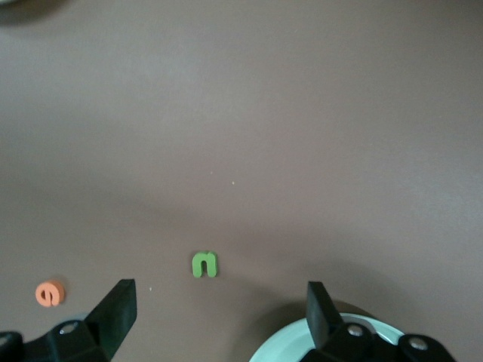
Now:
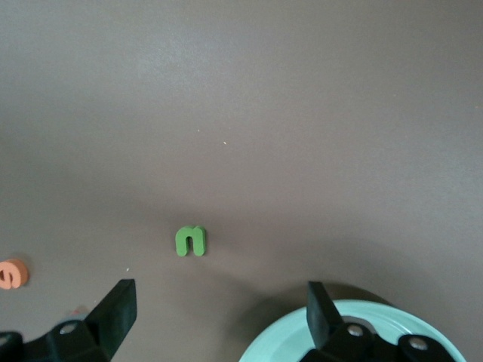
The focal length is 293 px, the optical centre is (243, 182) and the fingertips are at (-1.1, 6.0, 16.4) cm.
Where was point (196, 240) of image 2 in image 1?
[209, 263]
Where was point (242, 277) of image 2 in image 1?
[249, 294]
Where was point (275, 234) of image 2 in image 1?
[277, 256]
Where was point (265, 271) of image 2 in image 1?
[269, 288]
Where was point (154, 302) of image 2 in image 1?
[173, 317]
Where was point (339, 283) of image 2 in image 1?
[335, 299]
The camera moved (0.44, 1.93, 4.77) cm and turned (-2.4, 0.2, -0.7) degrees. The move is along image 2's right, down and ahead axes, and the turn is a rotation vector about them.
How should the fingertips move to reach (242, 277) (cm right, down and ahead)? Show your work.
Same point in image 1: (249, 294)
Lens distortion: small
Corrected for the turn = (249, 294) rotated by (2.4, -0.2, 0.7) degrees = (247, 280)
Shift in x = 247 - 242 = 5 px, too small to triangulate
Estimated depth ~ 25.0 cm
Right of the camera = (x - centre x) * depth / focal length = (242 - 243) * 25.0 / 293 = -0.1 cm
Down from the camera = (y - centre y) * depth / focal length = (277 - 182) * 25.0 / 293 = 8.1 cm
Offset = (right, down, depth) - fingertips = (-0.1, 8.1, 25.0) - (-1.1, 6.0, 16.4) = (1.0, 2.1, 8.6) cm
Between the fingers? no
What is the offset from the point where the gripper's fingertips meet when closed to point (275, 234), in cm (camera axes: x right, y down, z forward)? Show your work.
Same point in image 1: (277, 256)
Lens distortion: small, but the shift is too small to rely on once the turn is undone
Estimated depth ~ 24.3 cm
Right of the camera = (x - centre x) * depth / focal length = (275 - 243) * 24.3 / 293 = 2.7 cm
Down from the camera = (y - centre y) * depth / focal length = (234 - 182) * 24.3 / 293 = 4.3 cm
Offset = (right, down, depth) - fingertips = (2.7, 4.3, 24.3) - (-1.1, 6.0, 16.4) = (3.8, -1.7, 7.9) cm
Between the fingers? no
